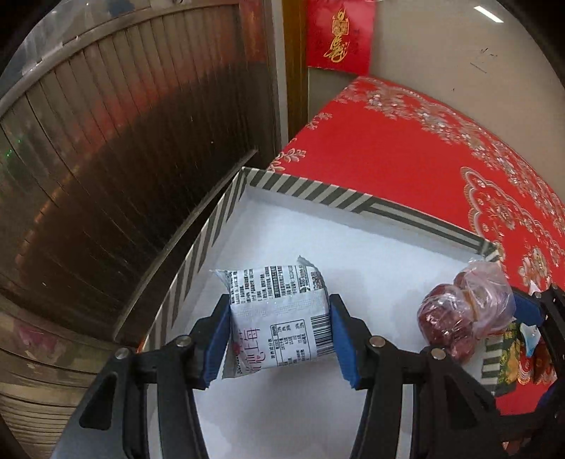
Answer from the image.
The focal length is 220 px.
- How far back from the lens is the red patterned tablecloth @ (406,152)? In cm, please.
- 21.9 centimetres
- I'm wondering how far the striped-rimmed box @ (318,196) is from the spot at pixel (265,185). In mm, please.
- 41 millimetres
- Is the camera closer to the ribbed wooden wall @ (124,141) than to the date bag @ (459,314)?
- no
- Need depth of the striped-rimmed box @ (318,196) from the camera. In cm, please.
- 15.2 centimetres
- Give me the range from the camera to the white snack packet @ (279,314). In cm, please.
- 10.1 centimetres
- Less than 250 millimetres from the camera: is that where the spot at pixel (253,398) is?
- yes
